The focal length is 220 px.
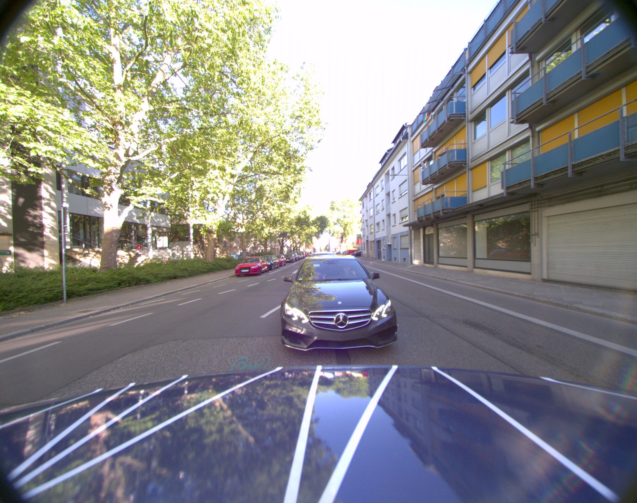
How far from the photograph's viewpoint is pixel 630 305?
587 centimetres

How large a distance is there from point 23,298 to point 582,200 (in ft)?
59.0

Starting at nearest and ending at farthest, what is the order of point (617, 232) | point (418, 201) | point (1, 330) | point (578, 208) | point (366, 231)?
point (1, 330) < point (617, 232) < point (578, 208) < point (418, 201) < point (366, 231)

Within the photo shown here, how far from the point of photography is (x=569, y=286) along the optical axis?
25.9 feet

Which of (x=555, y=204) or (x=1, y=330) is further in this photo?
(x=555, y=204)

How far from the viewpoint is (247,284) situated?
12.5 m

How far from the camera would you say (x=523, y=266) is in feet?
31.9

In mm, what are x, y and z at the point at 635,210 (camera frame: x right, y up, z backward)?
(8796, 1215, -6226)

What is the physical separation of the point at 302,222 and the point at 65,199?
29580 mm

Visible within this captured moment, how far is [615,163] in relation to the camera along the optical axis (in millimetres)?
5499

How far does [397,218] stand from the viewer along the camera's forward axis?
2534 centimetres

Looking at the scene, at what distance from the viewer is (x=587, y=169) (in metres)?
6.07

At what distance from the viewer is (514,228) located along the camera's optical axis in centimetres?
1672

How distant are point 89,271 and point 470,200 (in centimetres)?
1961

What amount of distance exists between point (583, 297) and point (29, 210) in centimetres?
2581

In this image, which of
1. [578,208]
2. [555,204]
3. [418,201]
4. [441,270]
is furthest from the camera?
[418,201]

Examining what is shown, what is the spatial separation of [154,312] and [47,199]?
14189mm

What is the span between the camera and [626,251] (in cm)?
644

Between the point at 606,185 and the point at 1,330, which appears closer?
the point at 1,330

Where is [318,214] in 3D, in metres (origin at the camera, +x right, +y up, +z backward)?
(-0.40, 9.81, -55.38)

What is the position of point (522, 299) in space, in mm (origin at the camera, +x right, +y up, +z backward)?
(6496, -1442, -7184)

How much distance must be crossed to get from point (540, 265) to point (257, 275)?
1524 cm

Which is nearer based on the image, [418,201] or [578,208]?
[578,208]
